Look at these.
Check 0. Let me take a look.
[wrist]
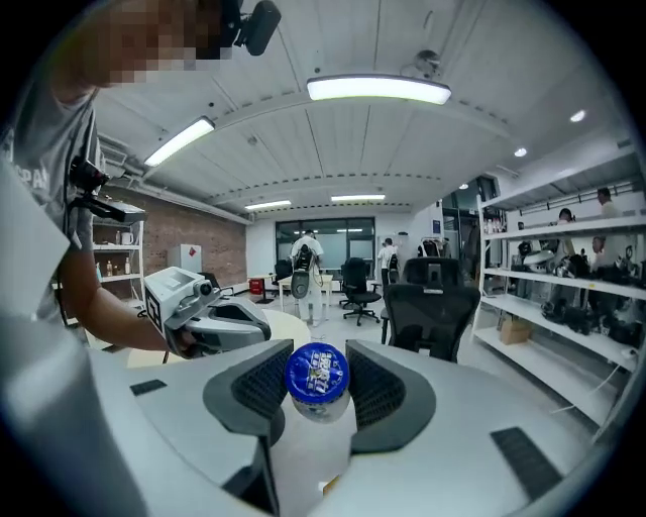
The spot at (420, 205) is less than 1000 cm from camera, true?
yes
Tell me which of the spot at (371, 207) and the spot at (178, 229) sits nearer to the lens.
spot at (178, 229)
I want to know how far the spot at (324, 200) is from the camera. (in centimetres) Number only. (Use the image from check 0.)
463
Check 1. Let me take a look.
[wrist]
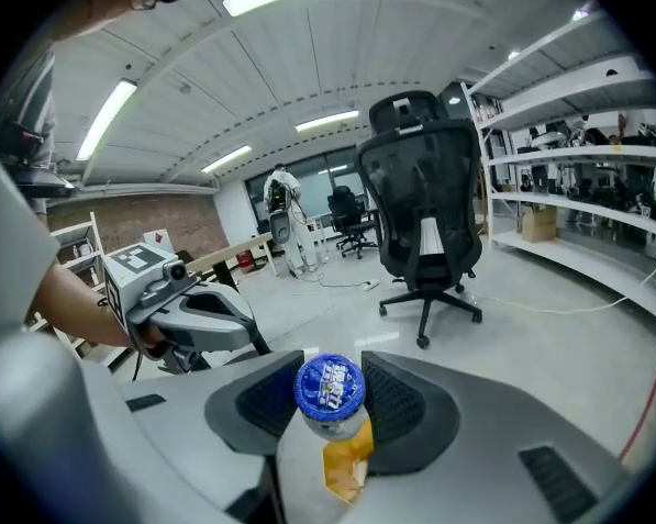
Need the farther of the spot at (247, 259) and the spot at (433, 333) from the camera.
spot at (247, 259)
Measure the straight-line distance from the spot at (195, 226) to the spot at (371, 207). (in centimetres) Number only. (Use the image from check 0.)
533
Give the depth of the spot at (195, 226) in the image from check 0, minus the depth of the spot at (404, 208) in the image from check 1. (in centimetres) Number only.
257
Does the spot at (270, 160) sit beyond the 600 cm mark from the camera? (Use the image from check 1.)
no
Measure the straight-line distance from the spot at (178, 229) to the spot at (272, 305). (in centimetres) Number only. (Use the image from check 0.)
299
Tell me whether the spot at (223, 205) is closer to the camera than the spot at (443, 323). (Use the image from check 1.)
no
